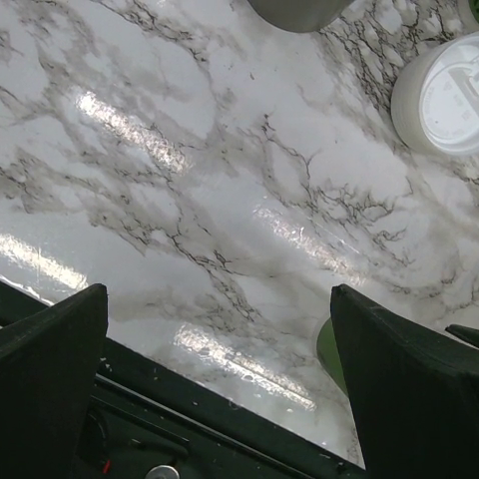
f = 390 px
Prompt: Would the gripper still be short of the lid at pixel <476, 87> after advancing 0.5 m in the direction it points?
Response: no

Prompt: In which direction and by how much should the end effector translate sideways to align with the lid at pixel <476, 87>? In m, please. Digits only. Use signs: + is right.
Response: 0.201

